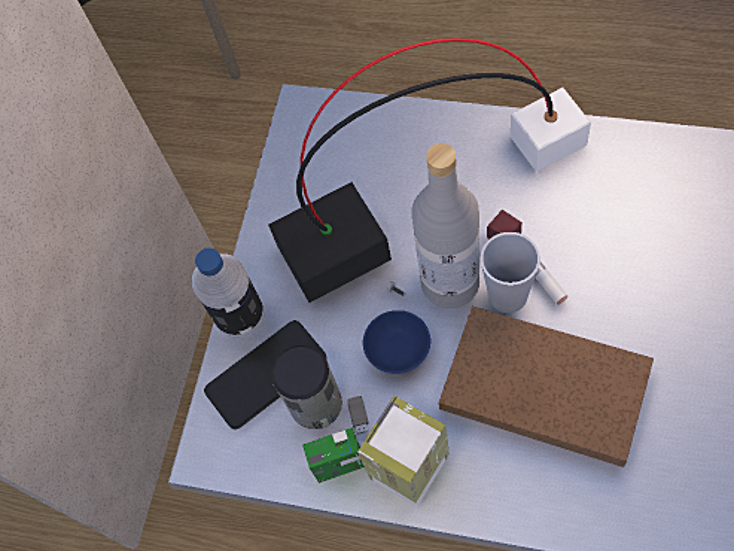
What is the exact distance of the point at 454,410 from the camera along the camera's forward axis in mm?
1160

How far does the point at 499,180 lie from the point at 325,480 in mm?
465

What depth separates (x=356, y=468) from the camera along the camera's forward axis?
1.152 metres

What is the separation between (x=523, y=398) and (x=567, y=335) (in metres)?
0.098

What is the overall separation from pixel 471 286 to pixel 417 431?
23.2 centimetres

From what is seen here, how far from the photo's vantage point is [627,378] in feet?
3.746

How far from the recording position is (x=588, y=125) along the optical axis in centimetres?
127.3

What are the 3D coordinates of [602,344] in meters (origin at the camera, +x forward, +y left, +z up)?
(1.164, -0.284, -0.084)

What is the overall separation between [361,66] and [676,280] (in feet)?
4.048

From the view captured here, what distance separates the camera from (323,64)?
2.287 meters

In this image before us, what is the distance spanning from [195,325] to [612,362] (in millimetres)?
1057

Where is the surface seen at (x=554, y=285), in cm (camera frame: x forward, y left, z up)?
(121.5, -23.6, -1.2)

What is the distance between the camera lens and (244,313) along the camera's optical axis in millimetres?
1196

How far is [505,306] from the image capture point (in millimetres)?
1199

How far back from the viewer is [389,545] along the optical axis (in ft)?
5.864

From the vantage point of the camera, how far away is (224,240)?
6.920ft

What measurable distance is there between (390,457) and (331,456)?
0.090 metres

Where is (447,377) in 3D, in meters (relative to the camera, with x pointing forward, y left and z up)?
(1.168, -0.097, -0.124)
